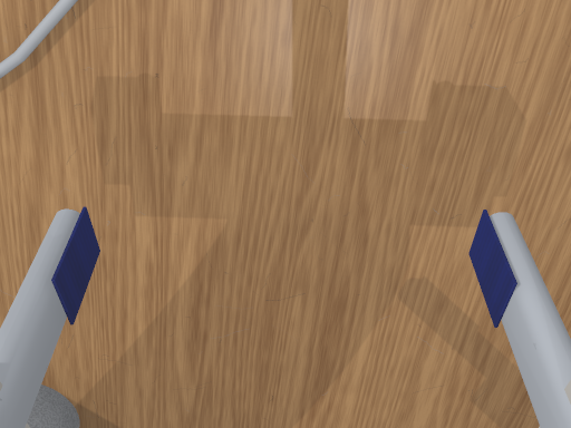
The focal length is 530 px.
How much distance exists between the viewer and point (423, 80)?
0.203 meters

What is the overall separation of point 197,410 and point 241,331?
61 mm

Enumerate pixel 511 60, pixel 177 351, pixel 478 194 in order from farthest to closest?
pixel 177 351 → pixel 478 194 → pixel 511 60

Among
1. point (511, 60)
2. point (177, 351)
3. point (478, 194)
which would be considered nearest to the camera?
point (511, 60)

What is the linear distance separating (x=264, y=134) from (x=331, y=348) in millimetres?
114

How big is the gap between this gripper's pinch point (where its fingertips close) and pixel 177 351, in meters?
0.163

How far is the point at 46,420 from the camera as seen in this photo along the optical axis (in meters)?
0.270

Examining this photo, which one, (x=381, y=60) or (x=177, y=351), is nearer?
(x=381, y=60)

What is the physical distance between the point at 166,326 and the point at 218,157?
9.4 centimetres

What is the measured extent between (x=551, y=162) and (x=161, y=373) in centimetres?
21.0

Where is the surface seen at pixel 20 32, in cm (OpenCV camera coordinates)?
(-10.0, -6.9, 20.3)

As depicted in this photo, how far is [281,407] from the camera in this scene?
28.4cm

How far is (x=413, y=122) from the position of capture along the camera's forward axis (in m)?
0.210

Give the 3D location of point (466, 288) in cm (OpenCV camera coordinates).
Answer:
(8.3, 3.4, 24.4)

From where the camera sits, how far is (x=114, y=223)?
9.39 inches

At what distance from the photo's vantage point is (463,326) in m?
0.253

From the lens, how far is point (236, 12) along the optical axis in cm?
19.5

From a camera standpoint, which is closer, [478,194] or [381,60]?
[381,60]

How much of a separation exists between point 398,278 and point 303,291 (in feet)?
0.144

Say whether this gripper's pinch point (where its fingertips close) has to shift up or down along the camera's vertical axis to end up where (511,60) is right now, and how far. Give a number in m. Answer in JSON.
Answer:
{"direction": "up", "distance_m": 0.061}

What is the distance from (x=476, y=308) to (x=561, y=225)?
53mm

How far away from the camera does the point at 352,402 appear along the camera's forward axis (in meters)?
0.280

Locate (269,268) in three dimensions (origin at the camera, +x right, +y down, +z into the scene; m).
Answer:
(-0.007, 0.025, 0.245)

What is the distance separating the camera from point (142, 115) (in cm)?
21.5

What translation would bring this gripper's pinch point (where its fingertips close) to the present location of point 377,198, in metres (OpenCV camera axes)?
(0.039, -0.010, 0.095)

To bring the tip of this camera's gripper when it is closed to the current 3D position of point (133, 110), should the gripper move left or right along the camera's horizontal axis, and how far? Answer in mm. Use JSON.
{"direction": "left", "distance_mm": 61}
